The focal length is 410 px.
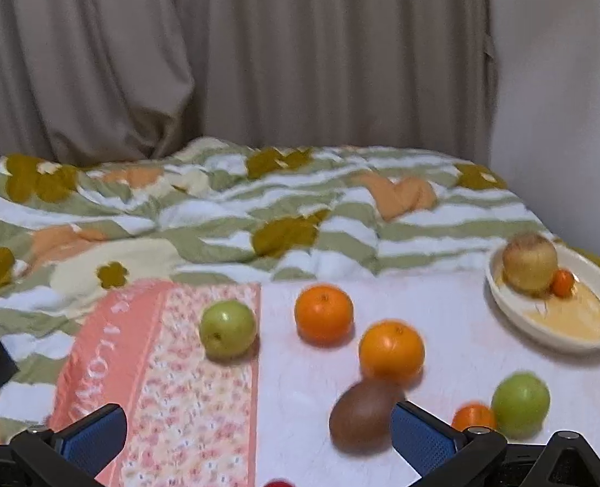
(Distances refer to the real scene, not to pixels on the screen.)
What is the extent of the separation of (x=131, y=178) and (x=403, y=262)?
0.784 m

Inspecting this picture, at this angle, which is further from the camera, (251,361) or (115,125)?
(115,125)

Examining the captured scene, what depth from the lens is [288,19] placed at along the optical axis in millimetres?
1297

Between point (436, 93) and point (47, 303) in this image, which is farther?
point (436, 93)

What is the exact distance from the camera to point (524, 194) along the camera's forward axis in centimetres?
126.6

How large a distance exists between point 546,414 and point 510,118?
1.284m

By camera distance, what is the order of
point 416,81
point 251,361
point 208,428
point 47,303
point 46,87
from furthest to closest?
point 416,81 → point 46,87 → point 47,303 → point 251,361 → point 208,428

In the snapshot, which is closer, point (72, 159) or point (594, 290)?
point (594, 290)

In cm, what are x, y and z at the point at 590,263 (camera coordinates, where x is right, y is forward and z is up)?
(39.0, 45.3, -0.8)

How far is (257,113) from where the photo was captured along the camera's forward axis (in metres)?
1.506

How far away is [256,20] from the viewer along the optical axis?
1.297m

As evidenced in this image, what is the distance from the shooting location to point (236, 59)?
1.339 meters

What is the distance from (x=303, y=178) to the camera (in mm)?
1189

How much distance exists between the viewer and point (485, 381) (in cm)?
34.2

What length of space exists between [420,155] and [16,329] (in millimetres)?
1299

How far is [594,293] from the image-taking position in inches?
17.22

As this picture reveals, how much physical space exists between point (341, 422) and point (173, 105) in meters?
1.236

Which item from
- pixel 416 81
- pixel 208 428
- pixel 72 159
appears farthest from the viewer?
pixel 416 81

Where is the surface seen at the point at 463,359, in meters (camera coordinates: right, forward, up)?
(0.160, 0.365, -0.106)

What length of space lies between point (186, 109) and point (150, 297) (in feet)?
3.598

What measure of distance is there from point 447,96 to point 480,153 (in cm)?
25.3

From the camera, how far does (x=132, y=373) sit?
1.165ft

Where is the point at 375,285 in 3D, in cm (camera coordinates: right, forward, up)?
(8.6, 46.6, -4.6)
